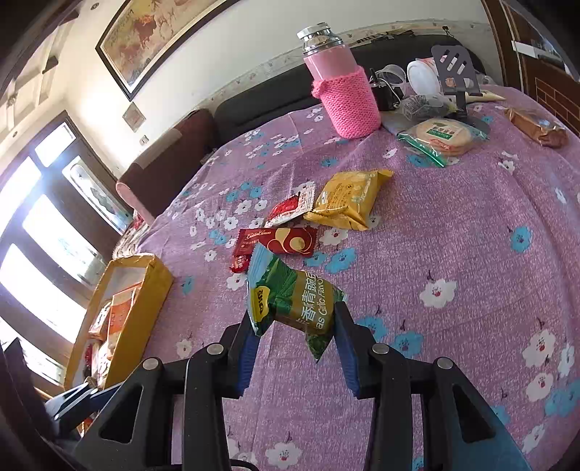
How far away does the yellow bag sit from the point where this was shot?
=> Around 178 millimetres
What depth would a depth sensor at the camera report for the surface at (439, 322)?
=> Around 115 millimetres
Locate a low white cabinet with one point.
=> I don't see a low white cabinet.
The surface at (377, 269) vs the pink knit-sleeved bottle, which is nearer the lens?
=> The surface at (377, 269)
